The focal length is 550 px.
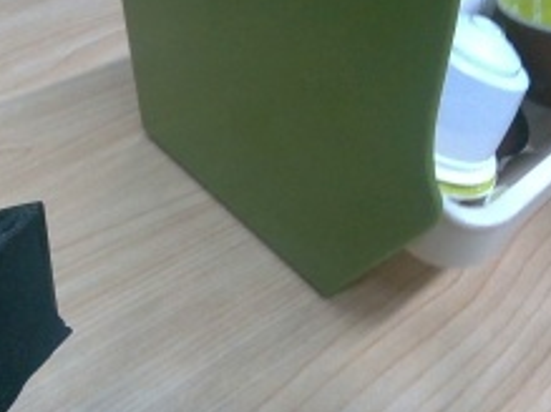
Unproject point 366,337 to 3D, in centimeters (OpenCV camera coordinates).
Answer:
(3.0, 4.4, 18.3)

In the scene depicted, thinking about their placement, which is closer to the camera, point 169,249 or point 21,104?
point 169,249

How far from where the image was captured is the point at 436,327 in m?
0.186

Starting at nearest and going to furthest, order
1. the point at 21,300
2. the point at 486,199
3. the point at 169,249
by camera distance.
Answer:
the point at 21,300, the point at 486,199, the point at 169,249

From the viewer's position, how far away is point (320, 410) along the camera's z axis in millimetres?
165

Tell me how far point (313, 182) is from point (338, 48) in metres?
0.045

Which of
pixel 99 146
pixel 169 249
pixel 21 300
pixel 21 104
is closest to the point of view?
pixel 21 300

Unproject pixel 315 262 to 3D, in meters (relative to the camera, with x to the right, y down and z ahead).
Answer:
(0.013, 0.019, 0.183)

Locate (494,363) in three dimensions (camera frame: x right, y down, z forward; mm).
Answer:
(71, 51, 178)

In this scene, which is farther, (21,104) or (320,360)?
(21,104)

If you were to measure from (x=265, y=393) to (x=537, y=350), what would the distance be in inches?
3.61

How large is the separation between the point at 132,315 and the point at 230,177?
0.060m

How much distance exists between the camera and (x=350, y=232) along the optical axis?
0.160 meters

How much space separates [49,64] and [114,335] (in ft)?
0.579

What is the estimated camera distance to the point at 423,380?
17.3 centimetres

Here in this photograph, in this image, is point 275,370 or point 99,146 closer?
point 275,370

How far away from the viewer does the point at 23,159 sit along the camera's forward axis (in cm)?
23.8

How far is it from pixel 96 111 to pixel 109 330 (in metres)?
0.124

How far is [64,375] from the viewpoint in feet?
0.554

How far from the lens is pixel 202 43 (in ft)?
0.576

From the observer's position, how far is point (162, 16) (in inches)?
7.40

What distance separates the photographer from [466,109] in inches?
5.61

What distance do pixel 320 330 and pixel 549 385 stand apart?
0.074m
